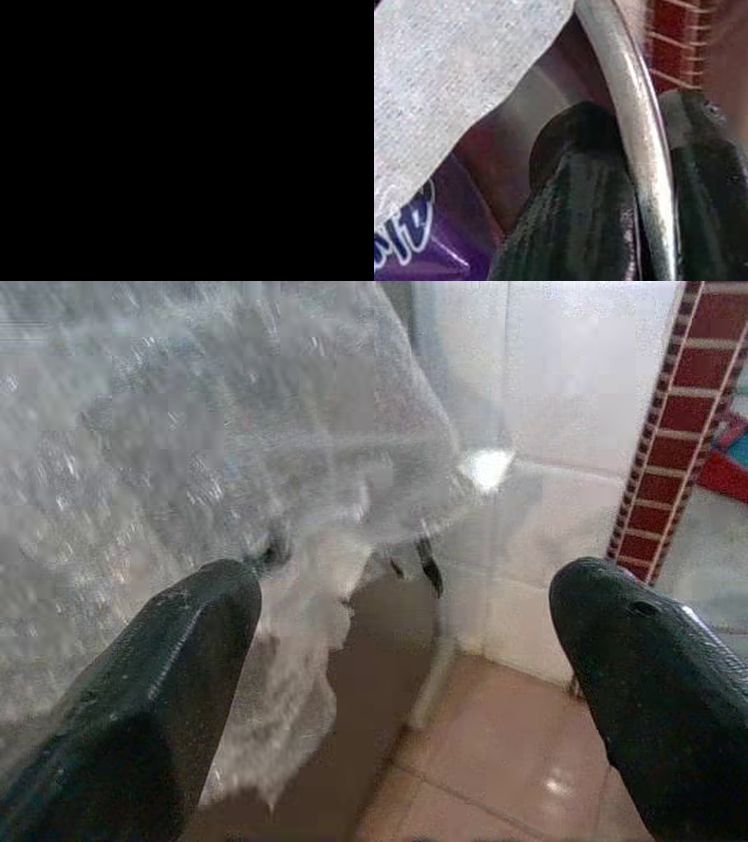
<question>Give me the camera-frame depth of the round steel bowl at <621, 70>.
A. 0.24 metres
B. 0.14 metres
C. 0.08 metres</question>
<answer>C.</answer>
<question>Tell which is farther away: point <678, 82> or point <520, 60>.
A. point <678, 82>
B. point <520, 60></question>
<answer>A.</answer>
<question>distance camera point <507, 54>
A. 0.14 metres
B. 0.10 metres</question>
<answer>B.</answer>
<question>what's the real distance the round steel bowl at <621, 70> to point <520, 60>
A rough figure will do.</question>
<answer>0.02 metres</answer>
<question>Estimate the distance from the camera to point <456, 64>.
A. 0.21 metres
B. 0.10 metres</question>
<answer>B.</answer>
